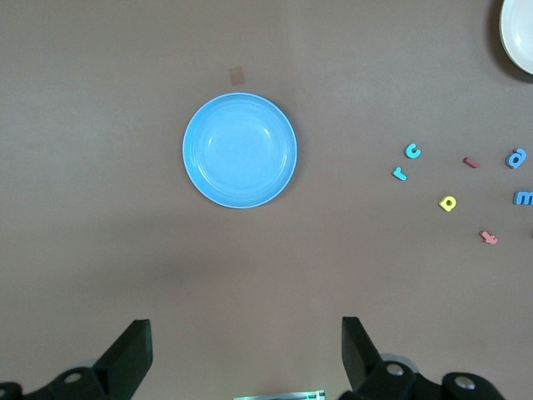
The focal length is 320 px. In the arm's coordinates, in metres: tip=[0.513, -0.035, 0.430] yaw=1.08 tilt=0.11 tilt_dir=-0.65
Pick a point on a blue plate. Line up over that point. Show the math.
Blue plate: pixel (239, 141)
Spot straight below the gripper: (267, 191)
Offset right in the picture ≈ -0.049 m
Offset up in the picture ≈ 0.089 m
Picture right, in the arm's axes = (cos(yaw), sin(yaw)) = (cos(1.08), sin(1.08)) = (0.471, 0.882)
Picture up, in the arm's axes = (-sin(yaw), cos(yaw)) = (-0.882, 0.471)
Move = offset right × picture right + offset up × picture up = -0.049 × (0.471, 0.882) + 0.089 × (-0.882, 0.471) = (-0.102, -0.001) m
New position = tip + move = (0.513, -0.035) + (-0.102, -0.001) = (0.411, -0.036) m
Length of the move = √((-0.102)² + (-0.001)²) = 0.102 m
Lined up already (within 0.02 m)? 0.102 ≥ 0.02, so no
